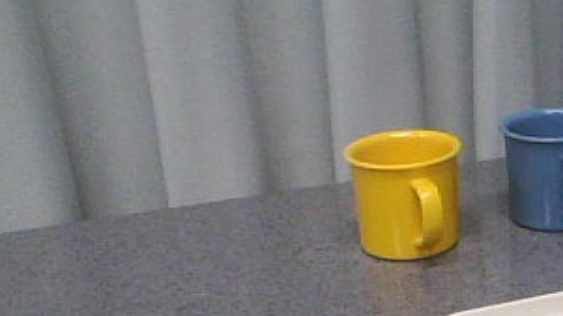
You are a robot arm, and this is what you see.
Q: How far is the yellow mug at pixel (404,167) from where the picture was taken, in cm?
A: Around 57.6 cm
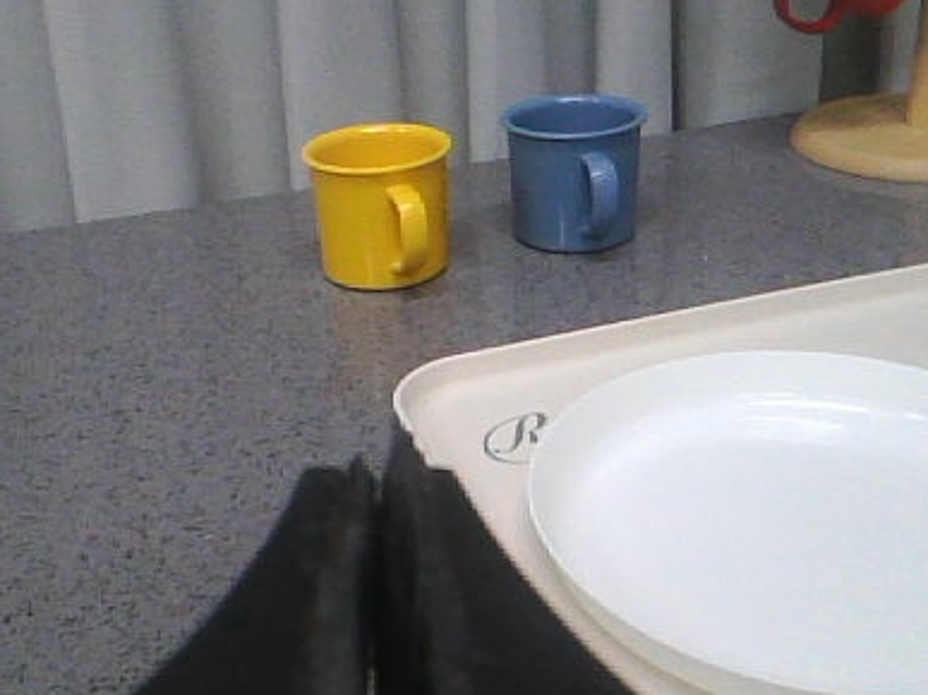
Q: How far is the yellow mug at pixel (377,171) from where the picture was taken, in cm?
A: Around 57.6 cm
